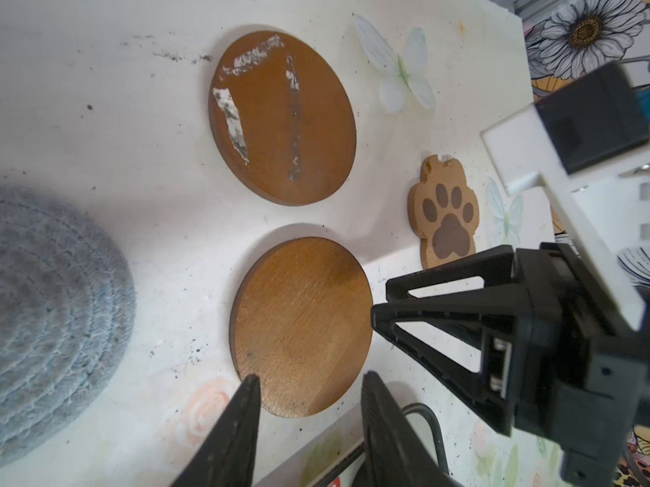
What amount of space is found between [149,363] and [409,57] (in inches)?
12.84

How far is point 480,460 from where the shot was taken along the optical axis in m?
0.317

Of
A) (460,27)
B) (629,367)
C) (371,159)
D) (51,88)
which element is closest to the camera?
(629,367)

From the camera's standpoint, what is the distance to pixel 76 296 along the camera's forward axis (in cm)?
12.0

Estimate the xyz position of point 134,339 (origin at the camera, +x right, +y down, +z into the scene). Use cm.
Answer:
(-9.7, 4.6, 13.7)

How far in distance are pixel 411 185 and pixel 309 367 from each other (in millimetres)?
181

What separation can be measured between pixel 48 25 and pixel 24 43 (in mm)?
14

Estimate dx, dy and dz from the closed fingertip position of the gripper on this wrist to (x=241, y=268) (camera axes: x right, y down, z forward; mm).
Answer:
(-47, -33, 74)

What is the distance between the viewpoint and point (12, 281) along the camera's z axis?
108 millimetres

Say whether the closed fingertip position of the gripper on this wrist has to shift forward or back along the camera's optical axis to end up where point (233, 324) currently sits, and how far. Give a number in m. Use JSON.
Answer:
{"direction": "forward", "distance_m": 0.064}

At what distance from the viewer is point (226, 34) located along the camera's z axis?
0.172 meters

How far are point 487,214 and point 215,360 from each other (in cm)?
34.5

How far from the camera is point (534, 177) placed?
0.116 meters

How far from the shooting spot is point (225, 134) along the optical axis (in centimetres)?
15.7

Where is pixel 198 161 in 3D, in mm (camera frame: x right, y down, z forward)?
(-75, -46, 158)

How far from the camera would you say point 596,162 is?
10.7 cm

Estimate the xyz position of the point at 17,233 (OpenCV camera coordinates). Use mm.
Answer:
(-130, -4, 109)

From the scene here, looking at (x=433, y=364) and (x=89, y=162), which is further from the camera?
(x=433, y=364)

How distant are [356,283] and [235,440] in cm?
15.0

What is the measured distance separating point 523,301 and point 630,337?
3.0cm

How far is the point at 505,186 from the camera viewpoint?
0.393 feet

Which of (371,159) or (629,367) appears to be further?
(371,159)

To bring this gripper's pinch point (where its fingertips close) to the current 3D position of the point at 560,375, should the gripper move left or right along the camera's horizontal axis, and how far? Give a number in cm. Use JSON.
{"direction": "right", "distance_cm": 9.8}

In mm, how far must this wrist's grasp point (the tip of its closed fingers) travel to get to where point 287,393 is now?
90

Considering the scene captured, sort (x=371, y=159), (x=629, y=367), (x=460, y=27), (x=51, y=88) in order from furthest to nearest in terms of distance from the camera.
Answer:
(x=460, y=27) > (x=371, y=159) > (x=51, y=88) > (x=629, y=367)

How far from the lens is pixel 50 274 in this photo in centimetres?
11.5
